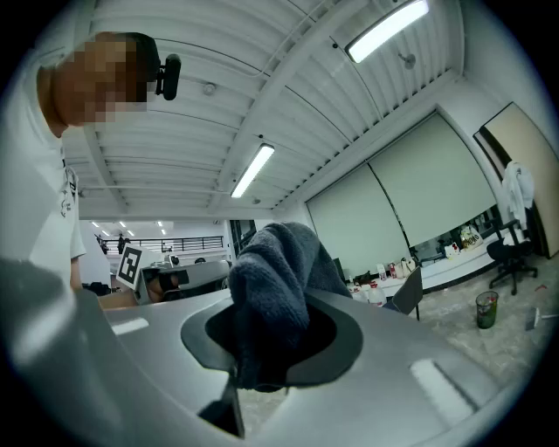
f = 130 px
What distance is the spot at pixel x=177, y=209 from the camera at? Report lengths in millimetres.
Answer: The spot at pixel x=177, y=209 sits about 2560 mm away.
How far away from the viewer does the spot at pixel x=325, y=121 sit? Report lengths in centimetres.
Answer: Looks like 167.8 cm.
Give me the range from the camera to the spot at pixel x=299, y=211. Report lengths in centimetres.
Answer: Close to 351.2 cm.
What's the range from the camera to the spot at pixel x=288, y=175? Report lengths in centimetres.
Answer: Looks like 283.3 cm.
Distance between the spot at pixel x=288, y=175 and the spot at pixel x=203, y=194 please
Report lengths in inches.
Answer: 73.8 in
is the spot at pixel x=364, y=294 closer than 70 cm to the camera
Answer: Nope.
